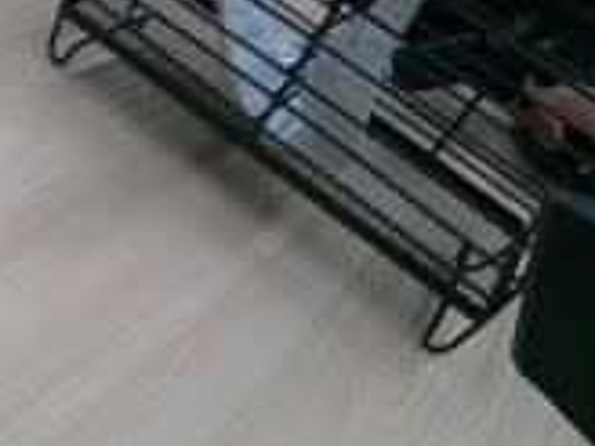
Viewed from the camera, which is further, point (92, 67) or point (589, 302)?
point (92, 67)

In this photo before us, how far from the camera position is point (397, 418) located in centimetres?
27.9

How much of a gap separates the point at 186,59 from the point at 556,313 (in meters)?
0.28

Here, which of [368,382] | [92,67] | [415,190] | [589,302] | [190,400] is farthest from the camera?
[415,190]

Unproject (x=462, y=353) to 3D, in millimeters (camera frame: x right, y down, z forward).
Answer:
(60, 49, 325)

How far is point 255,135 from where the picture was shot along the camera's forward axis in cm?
29.6

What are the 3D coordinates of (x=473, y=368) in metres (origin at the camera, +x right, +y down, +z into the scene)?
(0.063, 0.054, 0.321)

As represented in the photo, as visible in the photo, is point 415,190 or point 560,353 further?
point 415,190

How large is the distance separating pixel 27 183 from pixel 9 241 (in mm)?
31

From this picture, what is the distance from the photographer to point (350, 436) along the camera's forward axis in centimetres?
26.1

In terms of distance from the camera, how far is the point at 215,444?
9.11 inches

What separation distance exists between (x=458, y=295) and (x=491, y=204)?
79 millimetres

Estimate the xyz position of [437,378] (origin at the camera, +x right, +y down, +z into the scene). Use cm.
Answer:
(4.8, 5.6, 30.5)

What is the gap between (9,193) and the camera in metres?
0.26

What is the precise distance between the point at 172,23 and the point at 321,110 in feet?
0.31

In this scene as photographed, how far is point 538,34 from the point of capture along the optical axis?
39.5 cm

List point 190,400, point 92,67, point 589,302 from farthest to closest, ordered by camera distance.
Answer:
point 92,67 > point 190,400 > point 589,302

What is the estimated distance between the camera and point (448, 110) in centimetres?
47.9

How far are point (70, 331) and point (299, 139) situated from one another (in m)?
0.12

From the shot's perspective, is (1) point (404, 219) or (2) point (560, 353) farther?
(1) point (404, 219)

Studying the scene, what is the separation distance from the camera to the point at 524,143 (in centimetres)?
48.2

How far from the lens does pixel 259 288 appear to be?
0.29 meters

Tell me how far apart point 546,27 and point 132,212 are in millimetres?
223
